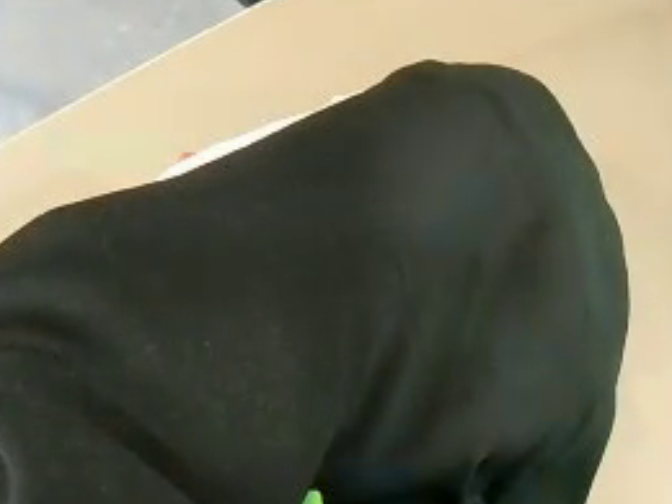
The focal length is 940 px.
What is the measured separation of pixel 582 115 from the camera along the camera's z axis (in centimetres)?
57.3

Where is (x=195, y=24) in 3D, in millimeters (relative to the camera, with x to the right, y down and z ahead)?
(-239, -393, 1566)

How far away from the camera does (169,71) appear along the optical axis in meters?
0.62

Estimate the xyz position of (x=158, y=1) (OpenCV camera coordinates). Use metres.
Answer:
(-0.307, -0.443, 1.585)

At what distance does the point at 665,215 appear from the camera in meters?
0.56

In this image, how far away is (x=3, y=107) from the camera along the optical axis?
1.62 metres

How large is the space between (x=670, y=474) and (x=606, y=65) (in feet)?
0.84

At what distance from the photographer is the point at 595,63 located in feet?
1.88

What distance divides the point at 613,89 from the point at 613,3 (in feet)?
0.19

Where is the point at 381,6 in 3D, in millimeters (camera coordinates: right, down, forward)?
(31, -161, 602)

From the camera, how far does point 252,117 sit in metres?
0.61

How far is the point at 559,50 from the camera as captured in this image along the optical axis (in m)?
0.58

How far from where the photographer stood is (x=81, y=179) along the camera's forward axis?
2.056ft

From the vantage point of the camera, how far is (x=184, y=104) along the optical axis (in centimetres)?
61.9
